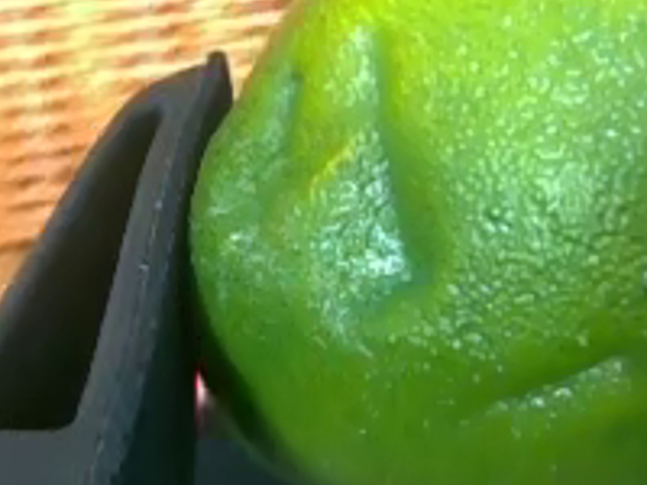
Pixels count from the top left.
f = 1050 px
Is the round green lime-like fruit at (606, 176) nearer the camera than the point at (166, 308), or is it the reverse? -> The round green lime-like fruit at (606, 176).
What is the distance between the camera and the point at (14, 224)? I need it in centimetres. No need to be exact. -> 24 centimetres.
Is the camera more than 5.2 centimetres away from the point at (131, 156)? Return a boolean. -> True
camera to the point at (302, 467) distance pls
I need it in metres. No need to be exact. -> 0.09 metres.
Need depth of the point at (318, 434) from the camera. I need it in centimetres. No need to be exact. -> 9 centimetres.
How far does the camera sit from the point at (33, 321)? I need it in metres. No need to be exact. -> 0.09 metres.
